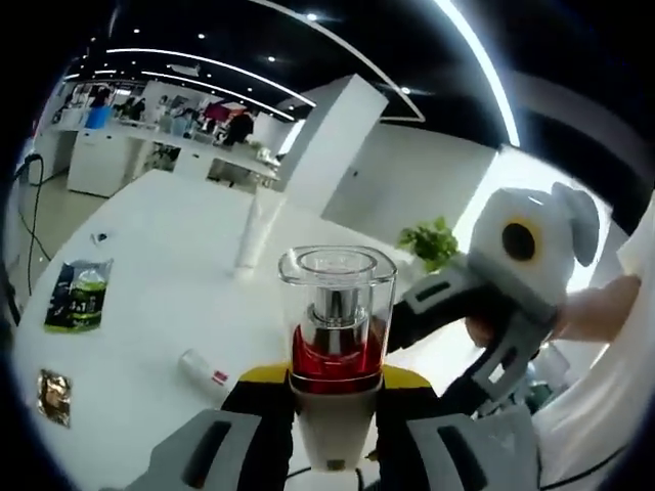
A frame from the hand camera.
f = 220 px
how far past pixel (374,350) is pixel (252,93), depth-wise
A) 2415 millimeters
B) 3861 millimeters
B
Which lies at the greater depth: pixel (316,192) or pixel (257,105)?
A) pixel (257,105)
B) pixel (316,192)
A
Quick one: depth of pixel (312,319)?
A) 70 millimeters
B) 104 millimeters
A
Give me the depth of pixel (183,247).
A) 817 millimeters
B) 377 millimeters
B
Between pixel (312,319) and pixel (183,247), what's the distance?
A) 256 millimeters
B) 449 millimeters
B
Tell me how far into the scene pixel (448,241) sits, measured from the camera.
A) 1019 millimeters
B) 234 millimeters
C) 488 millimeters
A
